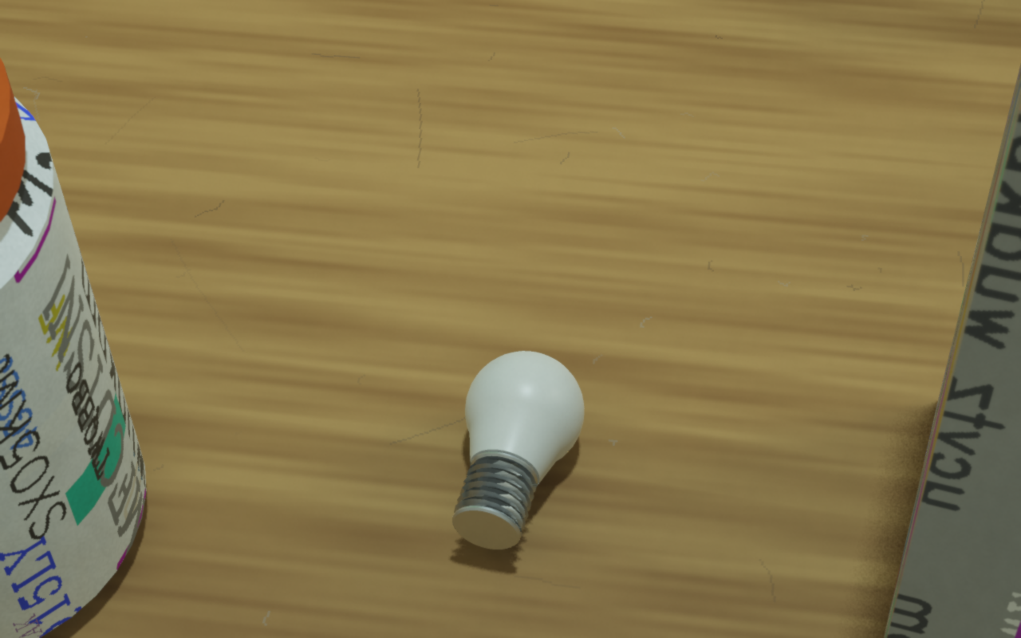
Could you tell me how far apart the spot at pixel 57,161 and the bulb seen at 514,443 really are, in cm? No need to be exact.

15

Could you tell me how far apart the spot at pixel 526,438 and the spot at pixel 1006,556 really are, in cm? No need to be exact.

12

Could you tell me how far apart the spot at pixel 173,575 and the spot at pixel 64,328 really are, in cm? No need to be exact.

7

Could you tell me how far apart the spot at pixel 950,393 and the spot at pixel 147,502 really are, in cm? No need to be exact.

19

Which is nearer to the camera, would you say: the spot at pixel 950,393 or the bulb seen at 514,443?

spot at pixel 950,393

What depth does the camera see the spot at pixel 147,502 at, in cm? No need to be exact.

38

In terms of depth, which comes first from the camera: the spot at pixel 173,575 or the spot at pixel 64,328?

spot at pixel 64,328

